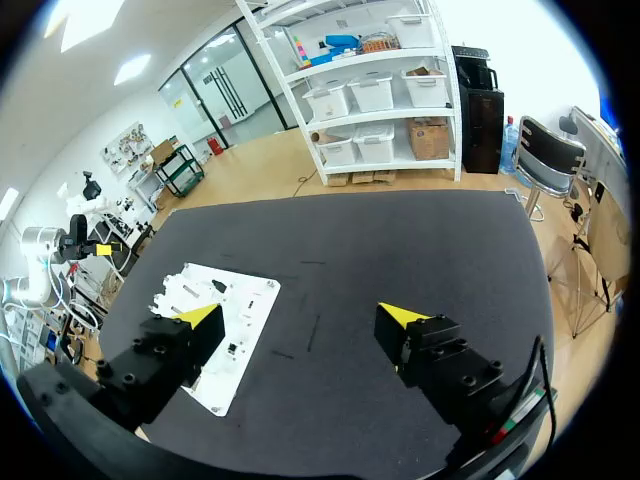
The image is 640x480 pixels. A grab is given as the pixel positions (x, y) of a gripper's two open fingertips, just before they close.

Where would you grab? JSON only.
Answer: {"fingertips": [[244, 322], [272, 294]]}

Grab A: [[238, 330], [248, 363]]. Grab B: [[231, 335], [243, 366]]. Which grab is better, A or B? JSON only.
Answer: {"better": "B", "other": "slips"}

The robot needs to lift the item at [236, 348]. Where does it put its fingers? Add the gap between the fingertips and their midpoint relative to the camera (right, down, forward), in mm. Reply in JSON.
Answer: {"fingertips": [[231, 360], [244, 342]], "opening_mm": 38, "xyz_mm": [-108, 181, 277]}

